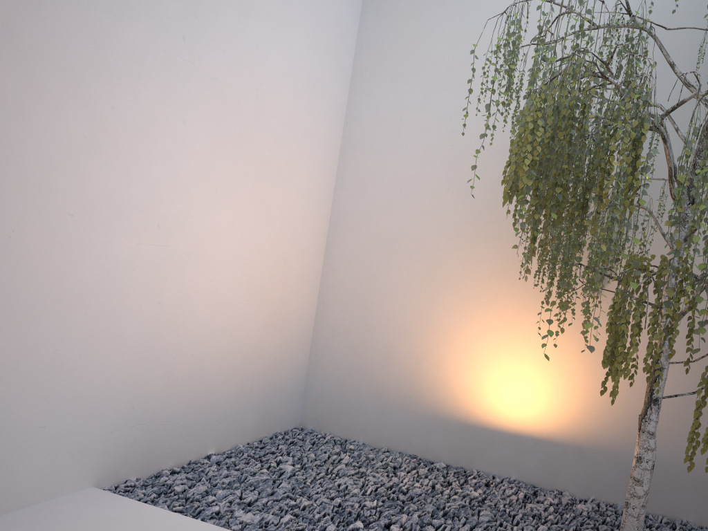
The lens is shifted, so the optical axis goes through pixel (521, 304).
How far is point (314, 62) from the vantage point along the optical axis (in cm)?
359

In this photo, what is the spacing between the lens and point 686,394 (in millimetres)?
2893

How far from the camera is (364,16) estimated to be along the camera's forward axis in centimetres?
394

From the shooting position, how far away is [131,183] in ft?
8.45

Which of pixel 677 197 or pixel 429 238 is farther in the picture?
pixel 429 238

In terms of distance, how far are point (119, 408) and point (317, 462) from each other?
1.09 meters

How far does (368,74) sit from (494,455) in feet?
8.80

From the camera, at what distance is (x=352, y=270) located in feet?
13.0

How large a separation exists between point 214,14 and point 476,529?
112 inches

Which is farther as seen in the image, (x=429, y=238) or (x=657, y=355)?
(x=429, y=238)

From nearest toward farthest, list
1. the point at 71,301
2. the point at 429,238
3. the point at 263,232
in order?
the point at 71,301
the point at 263,232
the point at 429,238

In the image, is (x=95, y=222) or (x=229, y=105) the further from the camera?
(x=229, y=105)

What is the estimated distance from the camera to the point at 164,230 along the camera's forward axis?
2777 millimetres

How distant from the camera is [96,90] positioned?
93.2 inches

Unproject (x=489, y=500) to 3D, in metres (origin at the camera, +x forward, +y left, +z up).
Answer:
(3.25, 0.13, -1.09)

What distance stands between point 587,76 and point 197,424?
8.86 ft

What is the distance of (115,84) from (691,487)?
3.49 m

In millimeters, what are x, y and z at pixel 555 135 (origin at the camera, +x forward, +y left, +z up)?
(2040, -122, 595)

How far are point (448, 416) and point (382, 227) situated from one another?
1342mm

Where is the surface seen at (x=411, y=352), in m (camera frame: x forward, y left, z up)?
(3.84, 0.70, -0.31)

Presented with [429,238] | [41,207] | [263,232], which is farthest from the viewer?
[429,238]

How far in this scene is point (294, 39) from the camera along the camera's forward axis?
339 centimetres

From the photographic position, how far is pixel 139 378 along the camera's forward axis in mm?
2785
